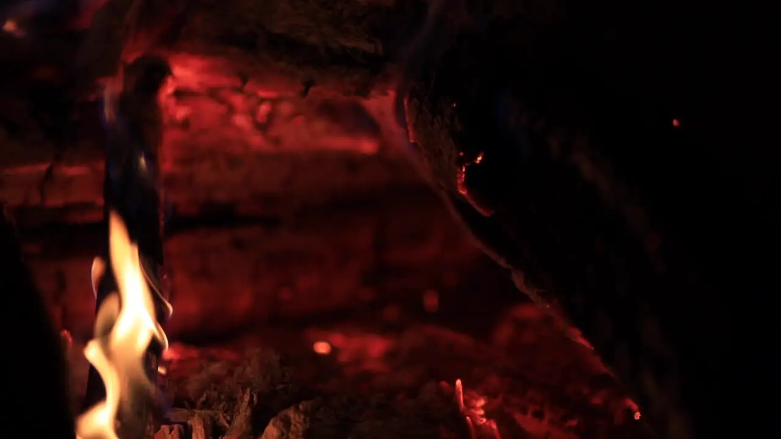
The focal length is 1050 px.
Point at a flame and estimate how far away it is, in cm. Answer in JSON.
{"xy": [121, 336], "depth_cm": 51.5}
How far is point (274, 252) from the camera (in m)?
0.733
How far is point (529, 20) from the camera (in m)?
0.490
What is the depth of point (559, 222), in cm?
47.7
